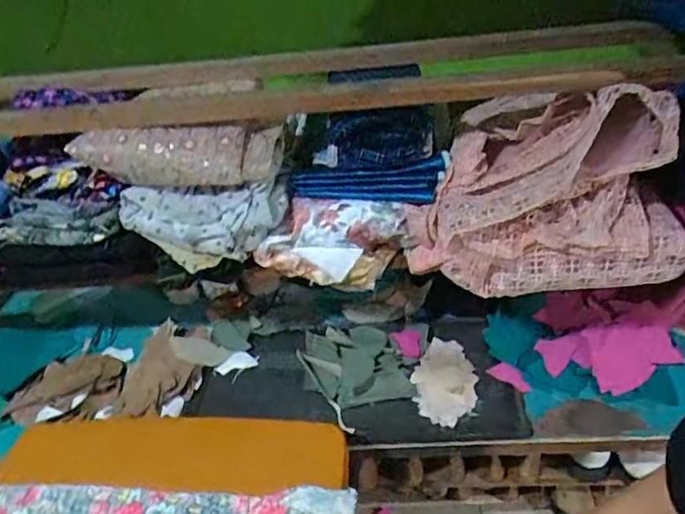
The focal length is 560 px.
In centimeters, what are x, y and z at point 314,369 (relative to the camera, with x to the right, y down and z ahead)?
(-4.4, 18.0, 90.3)

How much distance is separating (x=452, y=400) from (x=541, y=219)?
0.32 metres

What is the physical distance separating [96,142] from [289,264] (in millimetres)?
269

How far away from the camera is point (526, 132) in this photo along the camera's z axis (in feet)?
2.23

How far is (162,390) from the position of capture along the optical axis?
3.050 feet

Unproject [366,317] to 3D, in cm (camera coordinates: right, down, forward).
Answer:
(4.4, 11.1, 103.9)

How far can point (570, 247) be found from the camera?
0.63 metres

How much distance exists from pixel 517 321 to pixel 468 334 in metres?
0.09

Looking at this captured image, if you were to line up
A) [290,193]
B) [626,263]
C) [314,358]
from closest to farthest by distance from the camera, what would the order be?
[626,263] → [290,193] → [314,358]

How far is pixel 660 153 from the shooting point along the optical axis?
0.62m

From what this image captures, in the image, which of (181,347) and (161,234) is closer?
(161,234)

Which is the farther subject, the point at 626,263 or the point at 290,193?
the point at 290,193

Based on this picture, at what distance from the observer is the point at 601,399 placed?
0.84 m

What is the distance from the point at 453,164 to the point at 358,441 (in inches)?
16.70

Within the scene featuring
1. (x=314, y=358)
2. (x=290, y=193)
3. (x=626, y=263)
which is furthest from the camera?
(x=314, y=358)

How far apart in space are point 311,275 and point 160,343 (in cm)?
38.2

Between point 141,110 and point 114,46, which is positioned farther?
point 114,46

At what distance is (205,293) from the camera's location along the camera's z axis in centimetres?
110.8

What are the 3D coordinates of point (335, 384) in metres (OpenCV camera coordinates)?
(-0.010, 0.200, 0.888)

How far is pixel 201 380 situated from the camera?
3.090 feet

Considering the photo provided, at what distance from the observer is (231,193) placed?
70.2 centimetres

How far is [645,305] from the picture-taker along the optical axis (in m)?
0.90

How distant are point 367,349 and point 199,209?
1.219 ft
